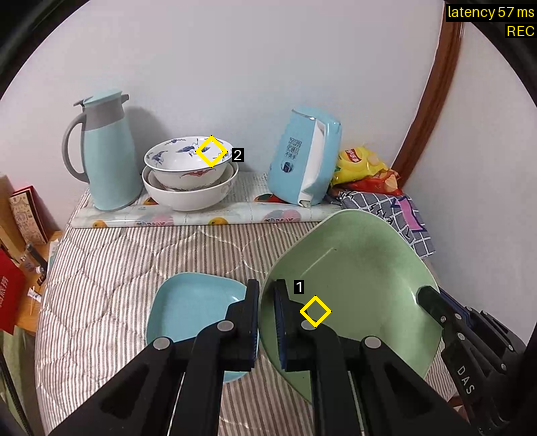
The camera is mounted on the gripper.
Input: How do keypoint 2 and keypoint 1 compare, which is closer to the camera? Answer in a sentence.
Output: In this photo, of keypoint 2 and keypoint 1, the one closer to the camera is keypoint 1.
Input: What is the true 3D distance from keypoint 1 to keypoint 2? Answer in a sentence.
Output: A straight line from keypoint 1 to keypoint 2 would be 41.4 cm long.
